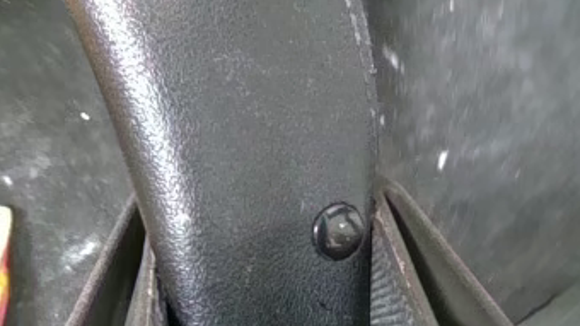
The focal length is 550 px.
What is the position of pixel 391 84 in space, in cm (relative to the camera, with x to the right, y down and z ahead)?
(3.5, -2.7, 20.5)

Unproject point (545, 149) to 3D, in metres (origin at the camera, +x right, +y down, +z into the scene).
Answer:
(0.093, -0.004, 0.218)

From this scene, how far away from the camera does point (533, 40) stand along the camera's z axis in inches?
8.42

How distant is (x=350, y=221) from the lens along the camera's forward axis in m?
0.129

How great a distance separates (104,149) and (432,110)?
4.63 inches

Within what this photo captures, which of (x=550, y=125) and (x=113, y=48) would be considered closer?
(x=113, y=48)

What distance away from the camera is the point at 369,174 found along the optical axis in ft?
0.434

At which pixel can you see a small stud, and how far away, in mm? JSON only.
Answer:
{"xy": [338, 231], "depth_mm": 128}

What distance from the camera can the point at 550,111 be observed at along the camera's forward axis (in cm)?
21.7

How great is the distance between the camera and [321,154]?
124 mm

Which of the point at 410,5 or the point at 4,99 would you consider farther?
the point at 410,5

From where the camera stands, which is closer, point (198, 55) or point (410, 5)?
point (198, 55)

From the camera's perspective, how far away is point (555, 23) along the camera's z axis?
21.5cm

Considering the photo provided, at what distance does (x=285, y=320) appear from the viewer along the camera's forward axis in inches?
4.96

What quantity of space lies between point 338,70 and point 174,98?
37mm

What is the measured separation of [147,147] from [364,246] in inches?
2.25

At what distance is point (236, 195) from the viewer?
11.6 cm

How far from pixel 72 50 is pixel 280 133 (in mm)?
101
